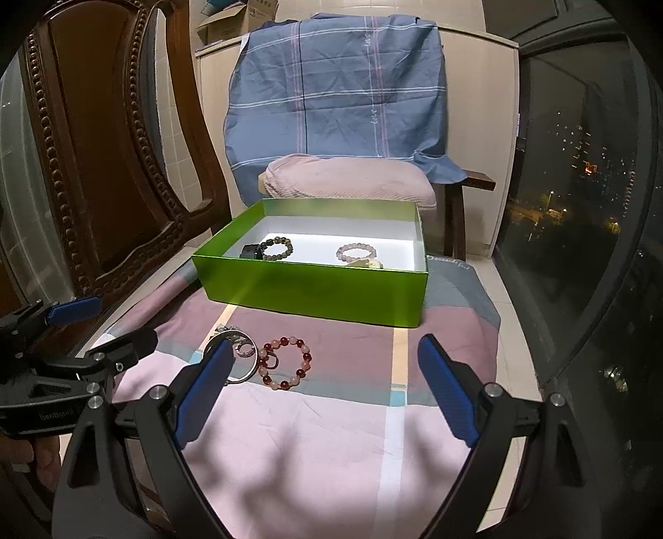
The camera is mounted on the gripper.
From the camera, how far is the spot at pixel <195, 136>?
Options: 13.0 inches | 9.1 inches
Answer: 13.0 inches
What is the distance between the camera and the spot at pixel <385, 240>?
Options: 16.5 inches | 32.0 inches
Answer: 16.5 inches
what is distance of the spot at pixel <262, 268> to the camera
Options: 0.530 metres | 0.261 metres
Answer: 0.261 metres
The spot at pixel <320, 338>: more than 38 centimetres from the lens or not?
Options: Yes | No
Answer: No
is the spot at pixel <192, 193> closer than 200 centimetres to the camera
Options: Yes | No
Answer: Yes
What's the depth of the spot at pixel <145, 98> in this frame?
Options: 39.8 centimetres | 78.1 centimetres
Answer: 78.1 centimetres
